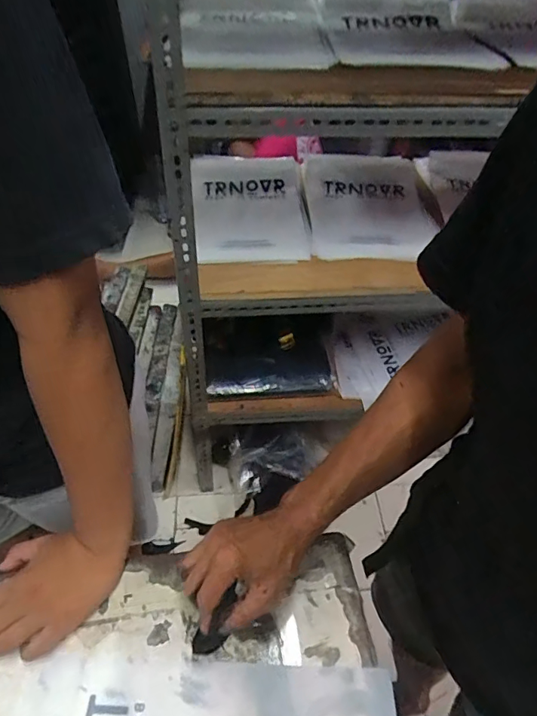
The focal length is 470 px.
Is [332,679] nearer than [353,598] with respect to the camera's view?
Yes

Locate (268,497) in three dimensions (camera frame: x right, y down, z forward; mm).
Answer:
(-1, 398, 1354)

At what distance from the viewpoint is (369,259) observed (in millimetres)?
932

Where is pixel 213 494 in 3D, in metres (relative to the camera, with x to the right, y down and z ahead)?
(-0.161, 0.403, 1.393)

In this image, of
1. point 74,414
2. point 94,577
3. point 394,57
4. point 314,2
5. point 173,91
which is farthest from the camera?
point 314,2

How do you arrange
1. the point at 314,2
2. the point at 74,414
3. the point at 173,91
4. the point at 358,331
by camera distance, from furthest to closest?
the point at 358,331 > the point at 314,2 > the point at 173,91 > the point at 74,414

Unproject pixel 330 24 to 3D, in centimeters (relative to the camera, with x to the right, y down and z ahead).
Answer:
(11.8, -63.5, 90.0)

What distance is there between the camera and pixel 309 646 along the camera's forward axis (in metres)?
0.475

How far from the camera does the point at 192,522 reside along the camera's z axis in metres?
1.349

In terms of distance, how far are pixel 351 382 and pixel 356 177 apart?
49.5 cm

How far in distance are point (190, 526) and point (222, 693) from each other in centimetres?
92.1

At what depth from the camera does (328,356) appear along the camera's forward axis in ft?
3.988

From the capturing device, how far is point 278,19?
878 millimetres

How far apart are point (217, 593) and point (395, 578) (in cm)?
28.4

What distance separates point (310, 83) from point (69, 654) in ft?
2.449

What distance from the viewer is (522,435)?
39.2cm

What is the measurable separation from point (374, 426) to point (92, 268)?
0.291m

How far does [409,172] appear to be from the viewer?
110.4 centimetres

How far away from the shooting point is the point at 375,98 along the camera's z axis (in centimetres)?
65.0

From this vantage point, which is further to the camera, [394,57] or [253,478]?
[253,478]

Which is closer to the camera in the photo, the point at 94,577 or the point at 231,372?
the point at 94,577

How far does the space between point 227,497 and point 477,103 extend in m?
1.145

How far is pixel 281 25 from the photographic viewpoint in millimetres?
870
